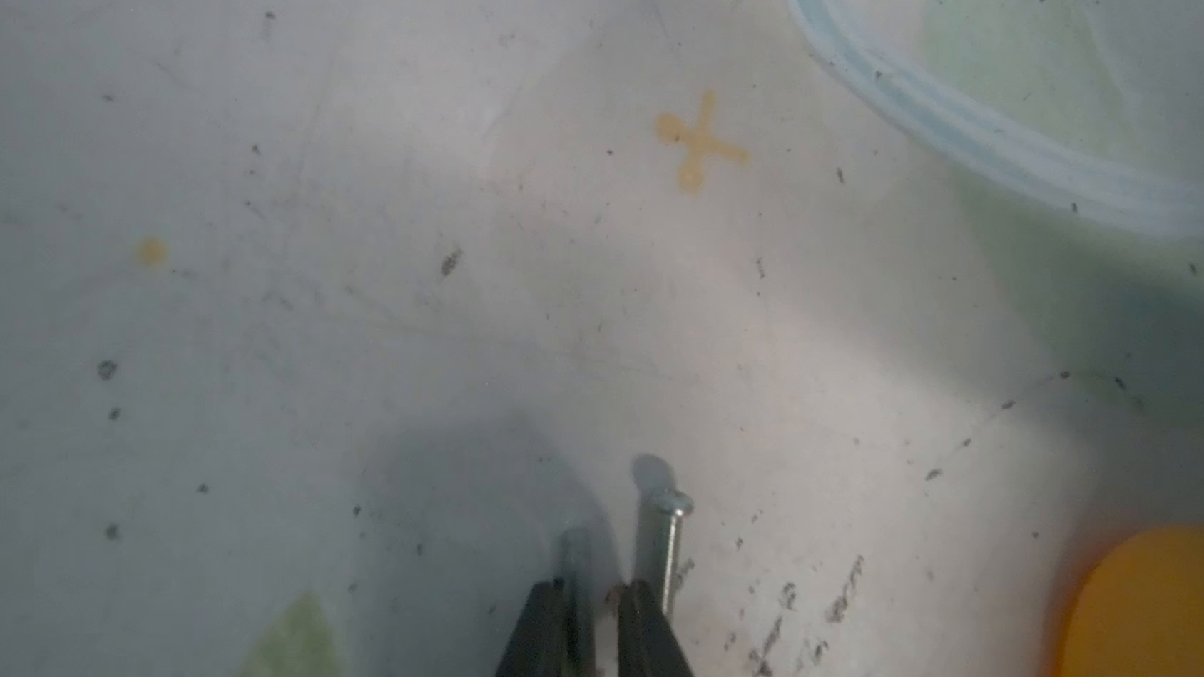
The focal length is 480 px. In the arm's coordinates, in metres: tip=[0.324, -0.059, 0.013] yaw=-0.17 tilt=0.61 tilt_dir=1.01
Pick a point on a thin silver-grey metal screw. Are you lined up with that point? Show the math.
Thin silver-grey metal screw: pixel (669, 504)
Where the gripper would land if lowered straight down: (585, 579)
Gap right in the picture ≈ 0.018 m
Gap up in the picture ≈ 0.012 m
Picture right, in the arm's axes = (cos(yaw), sin(yaw)) = (cos(-0.17), sin(-0.17)) = (0.986, -0.169)
Picture up, in the arm's axes = (-sin(yaw), cos(yaw)) = (0.169, 0.986)
Move = gap right × picture right + gap up × picture up = 0.018 × (0.986, -0.169) + 0.012 × (0.169, 0.986) = (0.020, 0.009) m
Goal = tip + move = (0.324, -0.059) + (0.020, 0.009) = (0.344, -0.050) m
Distance to move = √(0.020² + 0.009²) = 0.022 m
Lined up (within 0.02 m)? 0.022 ≥ 0.02, so no
